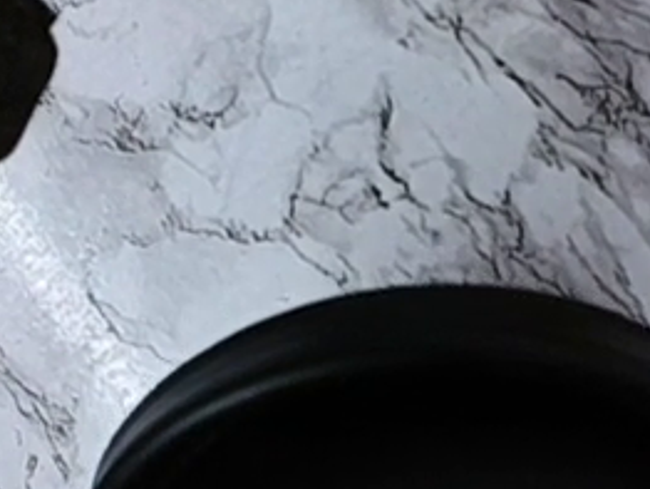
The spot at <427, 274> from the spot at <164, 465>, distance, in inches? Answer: 6.0 in or so.
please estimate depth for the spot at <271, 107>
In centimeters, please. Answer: 22.7 cm or so.
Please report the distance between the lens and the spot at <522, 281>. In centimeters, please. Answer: It's about 22.0 cm away.
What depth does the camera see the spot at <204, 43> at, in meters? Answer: Maybe 0.228 m.
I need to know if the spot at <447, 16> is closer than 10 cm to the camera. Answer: no
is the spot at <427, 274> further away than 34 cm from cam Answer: no
